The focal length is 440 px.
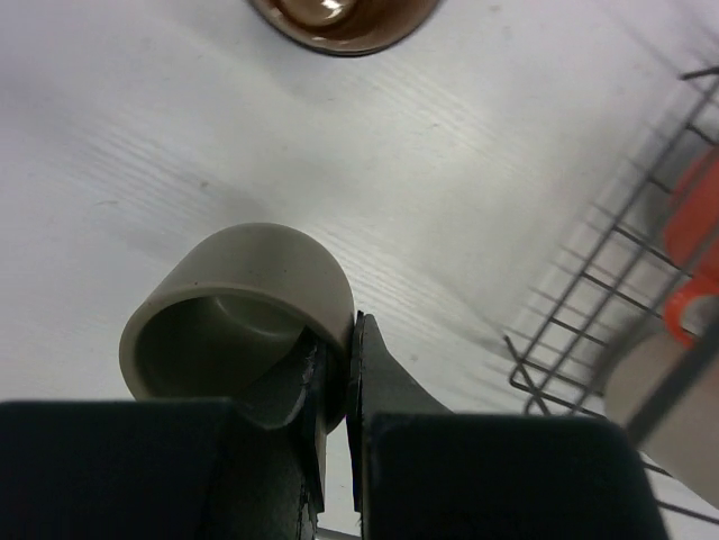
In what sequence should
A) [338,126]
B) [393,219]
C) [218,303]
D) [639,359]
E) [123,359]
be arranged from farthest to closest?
[639,359] > [393,219] > [338,126] > [218,303] > [123,359]

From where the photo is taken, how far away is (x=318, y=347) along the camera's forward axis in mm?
114

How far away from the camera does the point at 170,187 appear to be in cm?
20.5

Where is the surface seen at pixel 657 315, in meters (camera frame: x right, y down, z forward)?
(0.188, 0.027, 0.279)

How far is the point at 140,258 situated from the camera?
215mm

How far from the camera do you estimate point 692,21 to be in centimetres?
22.6

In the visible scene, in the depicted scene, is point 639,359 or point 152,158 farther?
point 639,359

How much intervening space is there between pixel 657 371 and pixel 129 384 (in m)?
0.268

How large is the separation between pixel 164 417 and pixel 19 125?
209 millimetres

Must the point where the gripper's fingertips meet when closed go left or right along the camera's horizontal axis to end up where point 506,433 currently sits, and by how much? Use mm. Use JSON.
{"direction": "right", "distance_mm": 19}

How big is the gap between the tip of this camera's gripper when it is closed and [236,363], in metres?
0.041

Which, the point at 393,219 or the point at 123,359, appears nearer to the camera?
the point at 123,359

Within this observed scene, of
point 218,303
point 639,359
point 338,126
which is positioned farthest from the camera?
point 639,359

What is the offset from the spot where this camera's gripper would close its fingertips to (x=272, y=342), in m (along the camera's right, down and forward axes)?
(-0.028, 0.002, 0.020)

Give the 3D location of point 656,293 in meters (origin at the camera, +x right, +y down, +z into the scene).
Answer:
(0.194, 0.013, 0.289)

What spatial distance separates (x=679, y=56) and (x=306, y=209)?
0.214 m

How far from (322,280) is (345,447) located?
0.627ft

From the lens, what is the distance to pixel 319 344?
11.6 centimetres

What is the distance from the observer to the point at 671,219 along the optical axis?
236mm

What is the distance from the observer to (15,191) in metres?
0.193

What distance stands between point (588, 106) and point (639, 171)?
55mm

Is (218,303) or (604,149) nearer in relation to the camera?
(218,303)

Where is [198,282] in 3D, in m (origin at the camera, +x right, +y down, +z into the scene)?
(-0.041, 0.002, 0.107)

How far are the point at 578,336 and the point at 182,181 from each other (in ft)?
0.765

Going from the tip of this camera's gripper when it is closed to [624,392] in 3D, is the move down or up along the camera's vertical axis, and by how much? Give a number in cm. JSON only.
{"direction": "down", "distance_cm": 4.7}

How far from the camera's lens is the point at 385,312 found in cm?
25.4

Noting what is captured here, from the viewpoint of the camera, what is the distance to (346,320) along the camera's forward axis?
12.6 centimetres
